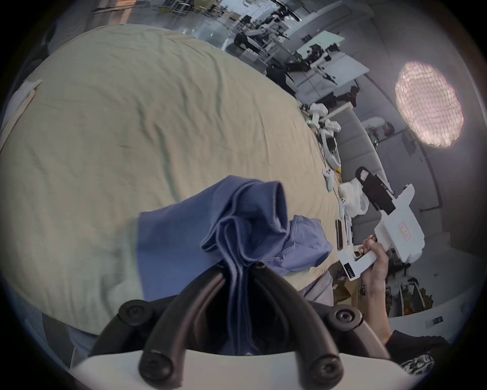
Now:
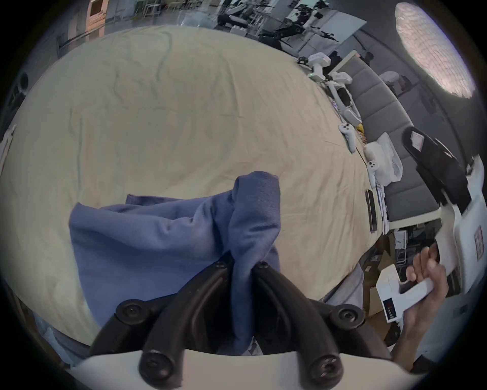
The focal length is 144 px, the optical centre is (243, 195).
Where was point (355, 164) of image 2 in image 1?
[330, 200]
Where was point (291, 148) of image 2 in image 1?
[292, 189]
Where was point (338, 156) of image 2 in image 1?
[319, 194]
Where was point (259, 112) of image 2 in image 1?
[277, 161]
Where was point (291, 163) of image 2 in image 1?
[291, 199]
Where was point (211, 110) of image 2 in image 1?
[252, 156]
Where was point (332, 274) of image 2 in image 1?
[310, 274]
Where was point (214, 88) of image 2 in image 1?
[252, 136]
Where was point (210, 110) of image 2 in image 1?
[251, 156]
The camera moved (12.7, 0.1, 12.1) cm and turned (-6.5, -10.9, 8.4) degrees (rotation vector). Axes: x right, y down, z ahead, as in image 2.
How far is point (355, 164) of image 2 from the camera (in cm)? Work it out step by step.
Match in image 1: (330, 200)
Lens distortion: too large to triangulate
Depth by eye: about 43.2 cm
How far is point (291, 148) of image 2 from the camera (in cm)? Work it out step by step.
Match in image 1: (292, 189)
Lens distortion: small
Corrected for the turn = (292, 189) rotated by (6.5, 10.9, -8.4) degrees = (323, 161)
Disparity in x = 323 - 291 = 32 px
Pixels from centre = 323 - 243 = 80 px
Depth = (focal length * move right - pixels from centre * move ahead) / disparity = (144 * 12.7 - 80 * 12.1) / 32 = (1828.8 - 968) / 32 = 860.8 / 32 = 26.9 cm
